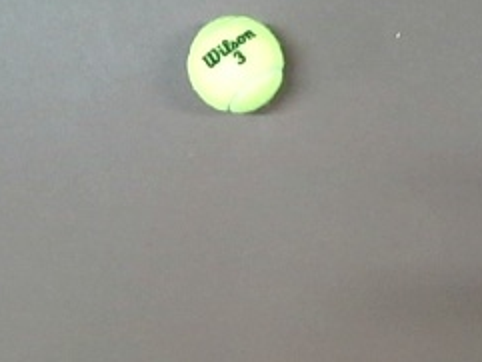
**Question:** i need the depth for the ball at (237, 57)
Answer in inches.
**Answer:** 21.0

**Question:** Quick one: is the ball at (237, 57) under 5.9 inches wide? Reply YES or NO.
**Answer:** YES.

